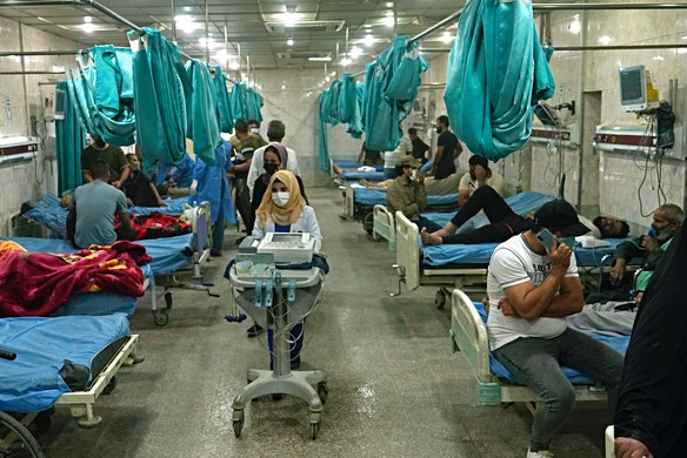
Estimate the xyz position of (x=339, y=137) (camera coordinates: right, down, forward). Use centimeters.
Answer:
(-12, -244, 1971)

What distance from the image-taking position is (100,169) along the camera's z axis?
6.11 meters

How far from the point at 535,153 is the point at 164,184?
541 centimetres

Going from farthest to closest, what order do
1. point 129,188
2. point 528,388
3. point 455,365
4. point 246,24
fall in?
point 246,24, point 129,188, point 455,365, point 528,388

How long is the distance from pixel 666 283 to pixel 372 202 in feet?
26.5

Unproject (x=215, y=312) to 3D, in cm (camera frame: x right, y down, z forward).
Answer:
(-116, 76, 664)

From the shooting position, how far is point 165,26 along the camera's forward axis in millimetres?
10632

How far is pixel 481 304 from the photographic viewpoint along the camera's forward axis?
494cm

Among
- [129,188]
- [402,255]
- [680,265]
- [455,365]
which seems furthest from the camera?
[129,188]

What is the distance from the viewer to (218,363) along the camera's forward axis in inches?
209

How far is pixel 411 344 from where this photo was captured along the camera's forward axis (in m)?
5.76

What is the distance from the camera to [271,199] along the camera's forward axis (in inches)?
198

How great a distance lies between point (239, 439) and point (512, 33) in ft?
8.48

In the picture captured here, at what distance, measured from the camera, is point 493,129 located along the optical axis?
363 centimetres

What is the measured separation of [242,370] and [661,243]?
3.09m

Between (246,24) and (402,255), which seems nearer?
(402,255)

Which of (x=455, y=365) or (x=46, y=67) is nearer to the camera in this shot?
(x=455, y=365)

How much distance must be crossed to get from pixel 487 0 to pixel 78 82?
418 cm

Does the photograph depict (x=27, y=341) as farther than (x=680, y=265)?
Yes

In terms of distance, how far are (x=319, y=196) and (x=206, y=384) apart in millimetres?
11757

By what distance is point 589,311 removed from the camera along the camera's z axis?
478 centimetres

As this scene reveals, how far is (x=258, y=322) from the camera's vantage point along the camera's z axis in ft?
13.7

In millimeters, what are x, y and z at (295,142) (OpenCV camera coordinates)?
(-1289, -2325, 19707)
